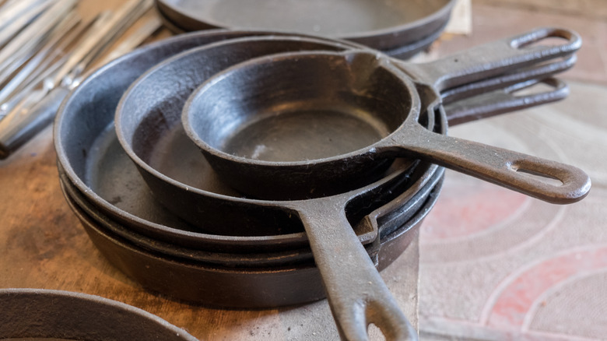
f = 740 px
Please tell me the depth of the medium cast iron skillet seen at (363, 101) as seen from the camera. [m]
Depth: 0.55 m.
